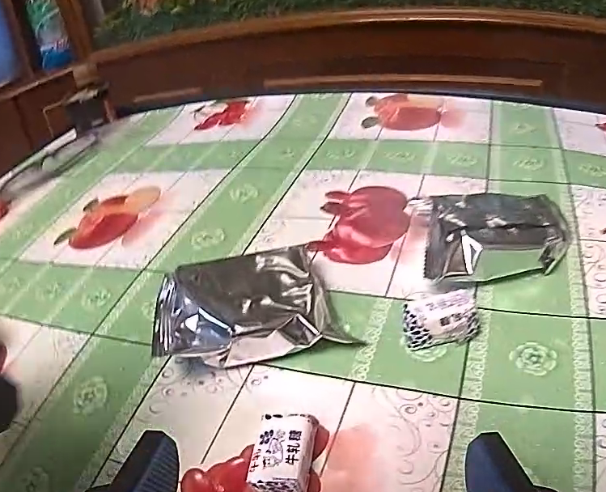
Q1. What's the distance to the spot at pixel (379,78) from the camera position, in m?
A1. around 1.120m

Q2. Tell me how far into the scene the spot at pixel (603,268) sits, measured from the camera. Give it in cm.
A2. around 24.4cm

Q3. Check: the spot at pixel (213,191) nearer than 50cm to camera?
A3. yep

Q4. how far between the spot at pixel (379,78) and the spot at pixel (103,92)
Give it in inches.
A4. around 28.9in

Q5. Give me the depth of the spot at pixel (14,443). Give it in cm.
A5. around 20.8cm

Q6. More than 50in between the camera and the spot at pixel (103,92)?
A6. nope

